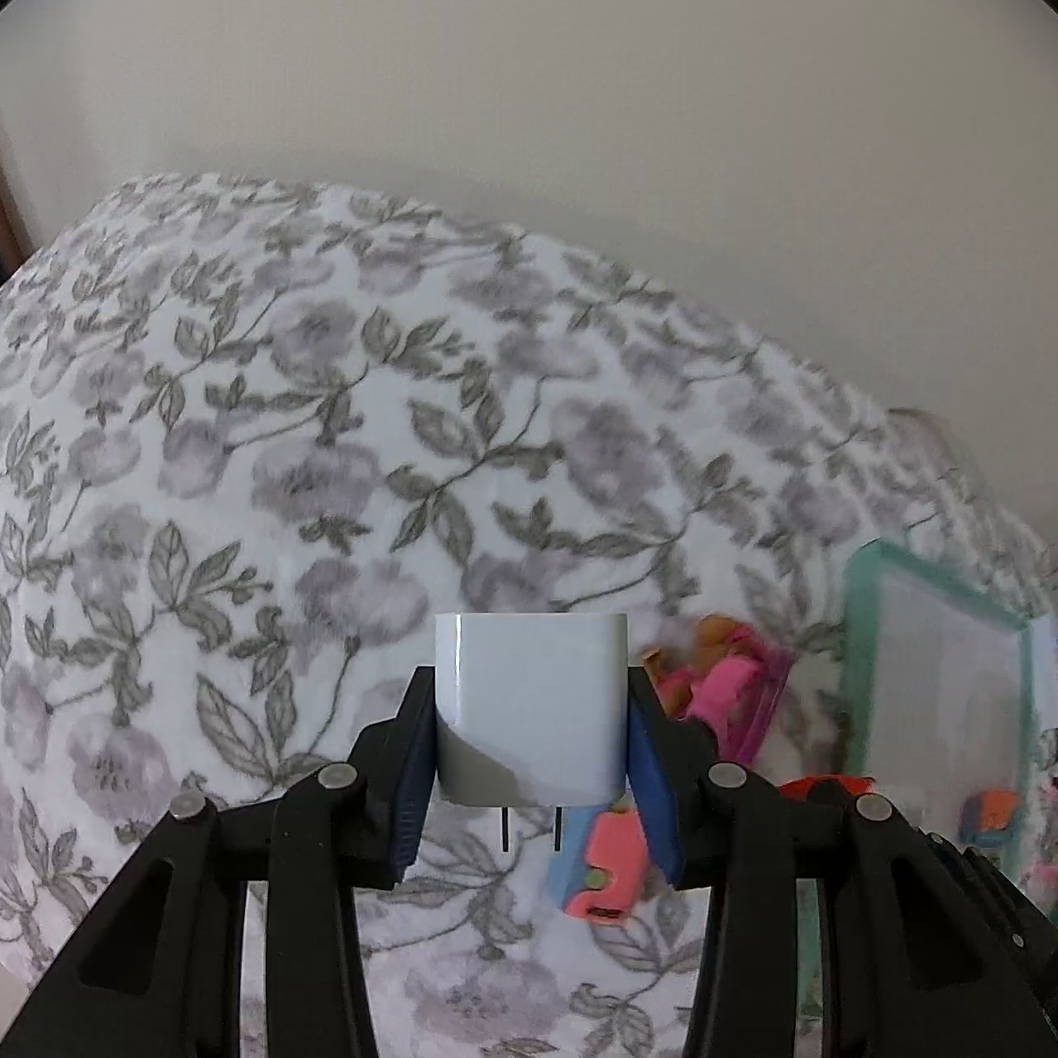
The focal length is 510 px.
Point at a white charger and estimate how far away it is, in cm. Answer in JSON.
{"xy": [529, 710], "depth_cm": 9.8}
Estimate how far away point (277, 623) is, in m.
0.226
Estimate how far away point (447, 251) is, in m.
0.350
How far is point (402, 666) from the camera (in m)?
0.229
